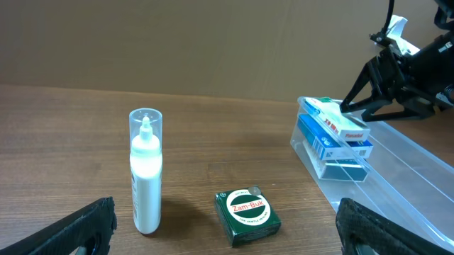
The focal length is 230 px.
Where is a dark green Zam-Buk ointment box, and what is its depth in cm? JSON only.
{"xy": [248, 216], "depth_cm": 27.4}
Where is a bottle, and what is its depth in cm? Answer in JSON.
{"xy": [145, 117], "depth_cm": 20.5}
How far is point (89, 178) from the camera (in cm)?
31.8
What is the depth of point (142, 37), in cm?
52.3
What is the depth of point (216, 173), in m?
0.366
